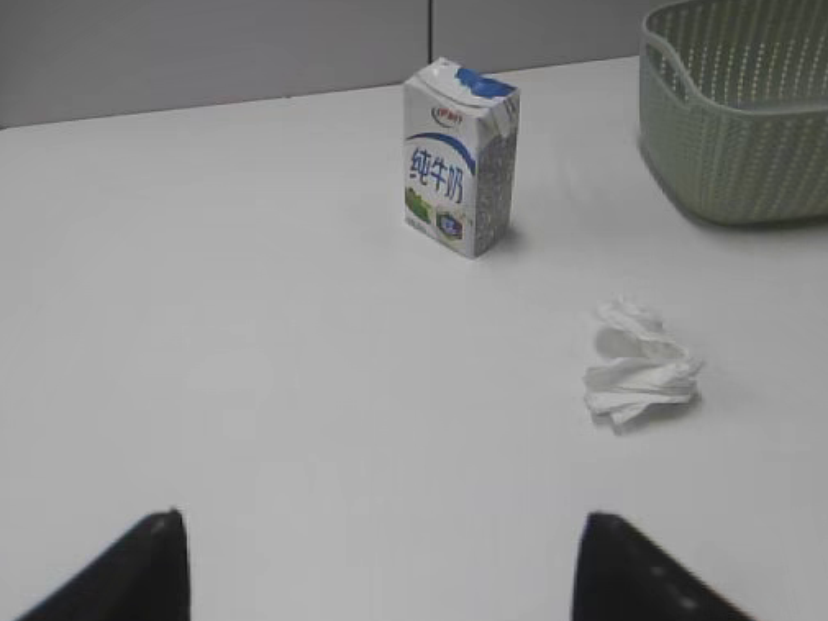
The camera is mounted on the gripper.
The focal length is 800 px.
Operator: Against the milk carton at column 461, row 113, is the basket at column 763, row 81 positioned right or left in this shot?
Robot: right
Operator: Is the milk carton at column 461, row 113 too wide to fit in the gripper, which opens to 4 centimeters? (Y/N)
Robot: Y
